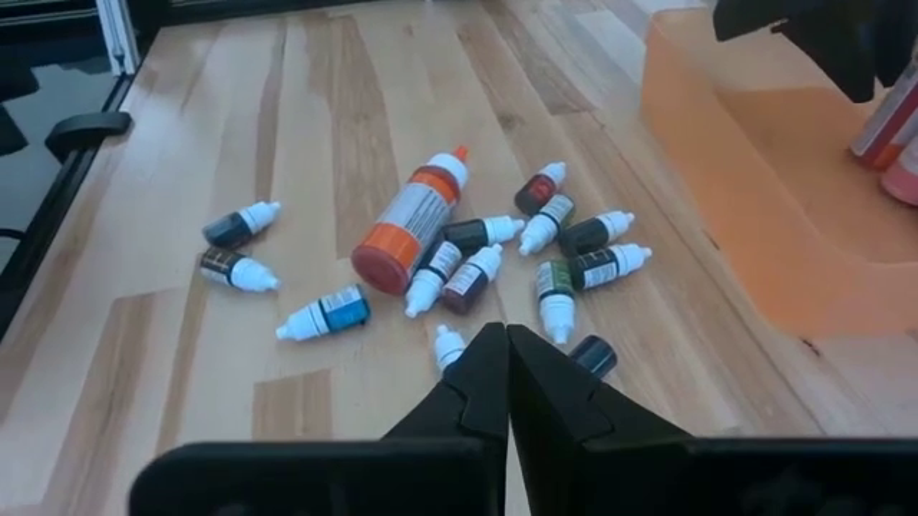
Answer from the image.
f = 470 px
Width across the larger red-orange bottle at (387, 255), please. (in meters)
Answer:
0.031
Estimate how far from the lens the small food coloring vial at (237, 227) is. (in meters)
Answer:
0.286
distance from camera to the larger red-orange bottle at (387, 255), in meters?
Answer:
0.246
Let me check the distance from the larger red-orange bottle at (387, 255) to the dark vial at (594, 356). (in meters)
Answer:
0.115
